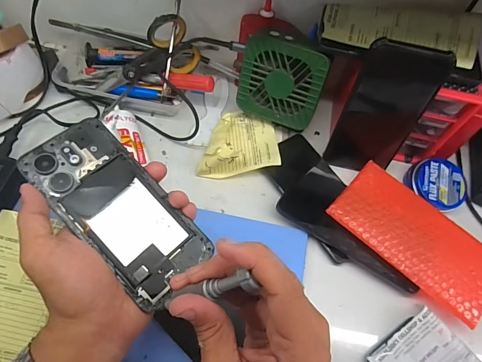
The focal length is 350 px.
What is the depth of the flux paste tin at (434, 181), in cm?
42.0
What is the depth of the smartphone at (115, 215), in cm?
28.9
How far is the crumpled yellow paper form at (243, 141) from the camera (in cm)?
42.5
